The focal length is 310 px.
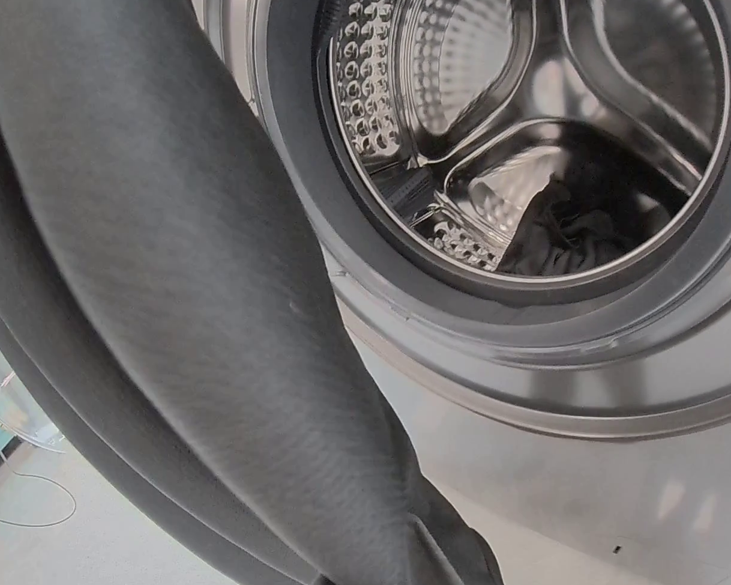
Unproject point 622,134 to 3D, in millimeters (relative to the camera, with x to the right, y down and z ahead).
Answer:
(291, -198, 284)

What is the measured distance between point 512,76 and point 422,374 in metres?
0.38

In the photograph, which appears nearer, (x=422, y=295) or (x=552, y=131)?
(x=422, y=295)

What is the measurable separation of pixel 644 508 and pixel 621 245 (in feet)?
0.89

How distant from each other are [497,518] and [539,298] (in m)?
0.33

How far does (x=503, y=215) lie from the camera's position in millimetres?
454

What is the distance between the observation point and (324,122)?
283 mm

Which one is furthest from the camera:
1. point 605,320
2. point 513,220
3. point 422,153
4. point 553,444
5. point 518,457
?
point 422,153

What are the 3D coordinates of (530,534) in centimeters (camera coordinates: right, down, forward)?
(21.5, 30.5, 29.3)

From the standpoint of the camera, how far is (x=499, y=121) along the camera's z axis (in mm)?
391

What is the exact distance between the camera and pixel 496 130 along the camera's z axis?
402 mm

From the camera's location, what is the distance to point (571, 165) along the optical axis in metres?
0.35

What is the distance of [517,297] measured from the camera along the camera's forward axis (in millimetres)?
237

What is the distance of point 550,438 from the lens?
19.8cm

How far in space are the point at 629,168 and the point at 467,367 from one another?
0.33m

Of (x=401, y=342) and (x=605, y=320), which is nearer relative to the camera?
(x=605, y=320)

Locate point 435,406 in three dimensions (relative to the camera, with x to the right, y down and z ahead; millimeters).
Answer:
(71, 115, 296)

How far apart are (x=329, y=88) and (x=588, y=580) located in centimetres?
60.1

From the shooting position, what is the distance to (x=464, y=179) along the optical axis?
0.48 metres

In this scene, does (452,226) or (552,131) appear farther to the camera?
(452,226)

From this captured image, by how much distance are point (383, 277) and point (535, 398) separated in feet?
0.51

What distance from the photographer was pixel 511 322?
20.0cm

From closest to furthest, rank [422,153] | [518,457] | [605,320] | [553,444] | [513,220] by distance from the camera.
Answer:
1. [605,320]
2. [553,444]
3. [518,457]
4. [513,220]
5. [422,153]
